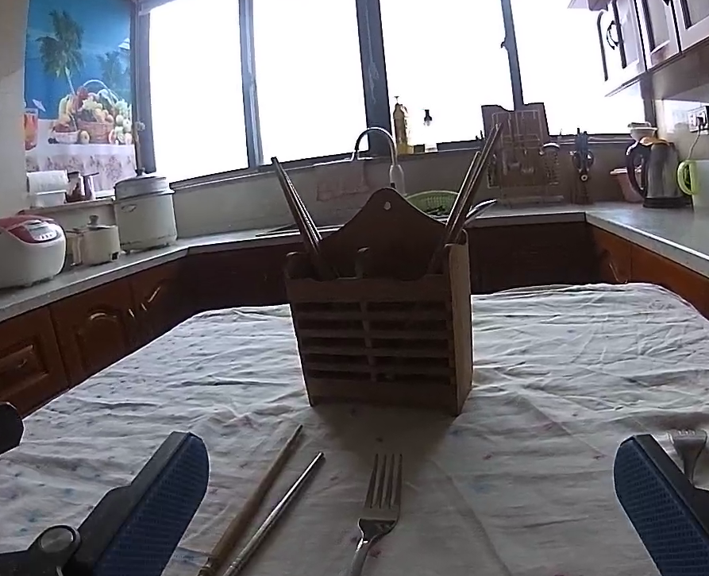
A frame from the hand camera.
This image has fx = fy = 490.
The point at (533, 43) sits 6.7 feet from the camera.
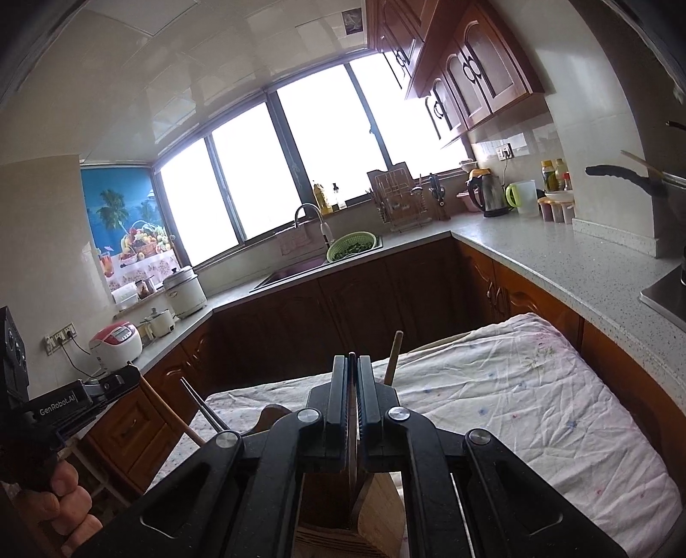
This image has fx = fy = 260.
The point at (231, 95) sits 5.0 feet from the camera.
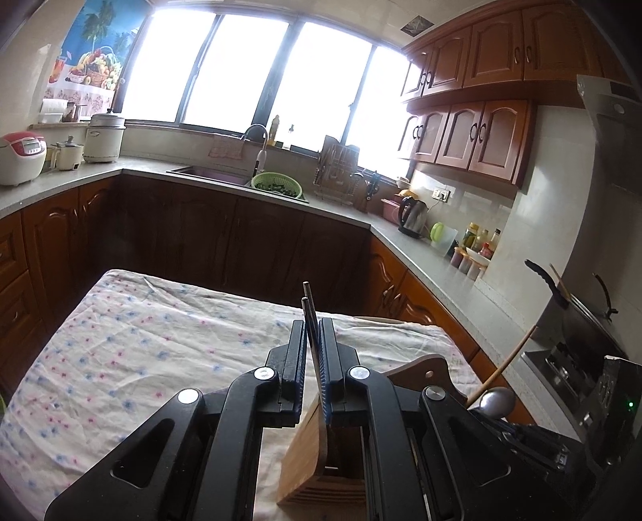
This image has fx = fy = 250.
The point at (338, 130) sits 5.8 feet from the camera.
